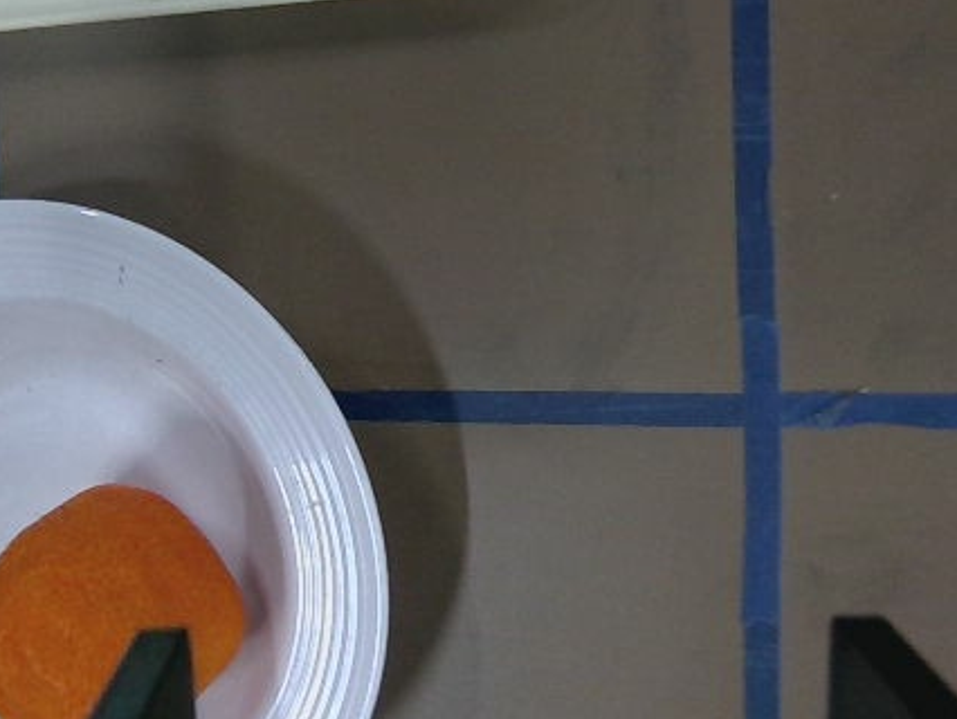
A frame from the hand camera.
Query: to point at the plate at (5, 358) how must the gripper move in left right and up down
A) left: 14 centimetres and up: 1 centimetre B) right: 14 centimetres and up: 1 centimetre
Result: A
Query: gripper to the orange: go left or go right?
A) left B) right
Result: A
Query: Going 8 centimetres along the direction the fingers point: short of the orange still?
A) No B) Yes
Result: B
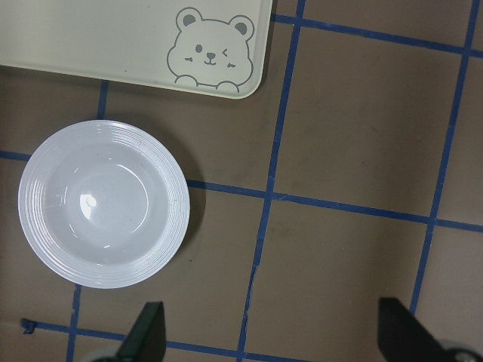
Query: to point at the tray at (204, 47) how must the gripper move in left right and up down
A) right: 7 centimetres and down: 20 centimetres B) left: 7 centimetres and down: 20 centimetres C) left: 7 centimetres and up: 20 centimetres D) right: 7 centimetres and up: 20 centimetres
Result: C
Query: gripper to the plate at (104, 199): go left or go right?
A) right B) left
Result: B
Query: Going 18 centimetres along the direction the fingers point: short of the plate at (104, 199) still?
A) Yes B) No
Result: A
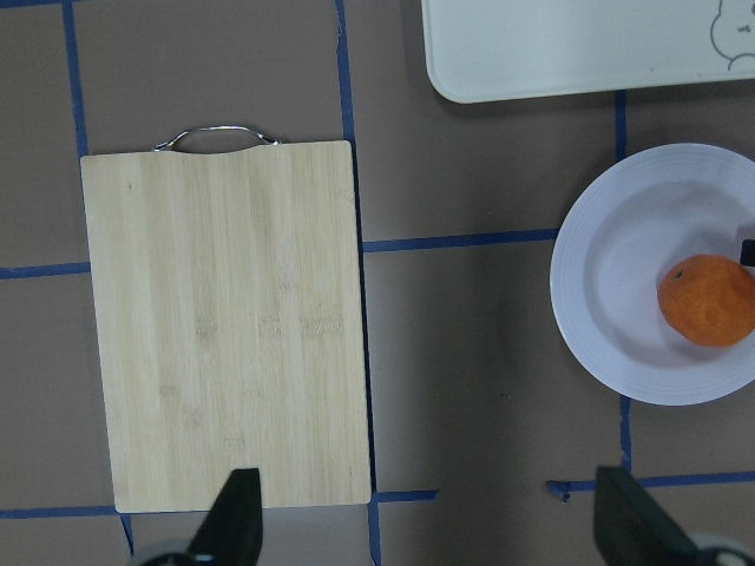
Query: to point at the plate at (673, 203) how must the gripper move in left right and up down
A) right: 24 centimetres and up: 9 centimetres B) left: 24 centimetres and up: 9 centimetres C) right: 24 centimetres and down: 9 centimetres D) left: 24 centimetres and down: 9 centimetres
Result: A
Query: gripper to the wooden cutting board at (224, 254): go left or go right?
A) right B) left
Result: B
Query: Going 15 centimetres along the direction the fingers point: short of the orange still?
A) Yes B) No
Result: A
